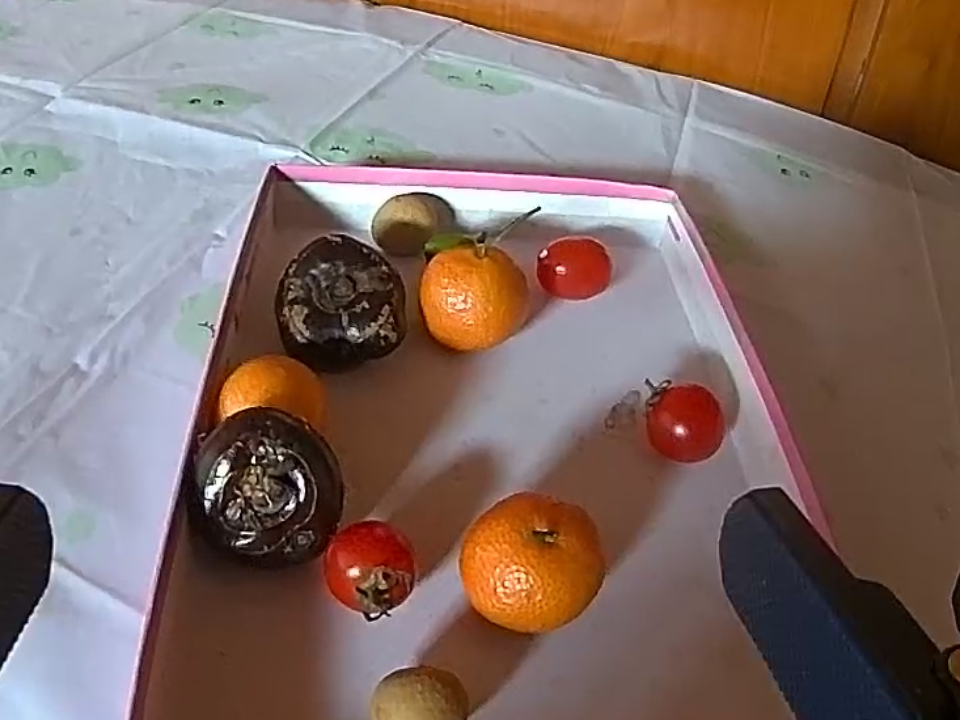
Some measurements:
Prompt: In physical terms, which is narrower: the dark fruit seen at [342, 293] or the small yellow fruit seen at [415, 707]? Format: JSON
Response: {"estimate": "small yellow fruit"}

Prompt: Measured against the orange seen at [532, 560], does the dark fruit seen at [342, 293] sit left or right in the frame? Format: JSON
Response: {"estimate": "left"}

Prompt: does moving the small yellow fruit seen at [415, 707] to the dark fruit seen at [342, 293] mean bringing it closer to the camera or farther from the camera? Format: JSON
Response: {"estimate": "farther"}

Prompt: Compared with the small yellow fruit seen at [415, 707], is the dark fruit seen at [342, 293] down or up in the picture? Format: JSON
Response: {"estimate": "up"}

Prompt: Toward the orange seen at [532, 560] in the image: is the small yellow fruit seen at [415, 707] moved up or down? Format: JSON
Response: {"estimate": "up"}

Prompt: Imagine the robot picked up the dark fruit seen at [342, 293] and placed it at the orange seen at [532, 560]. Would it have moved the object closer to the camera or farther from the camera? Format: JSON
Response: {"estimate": "closer"}

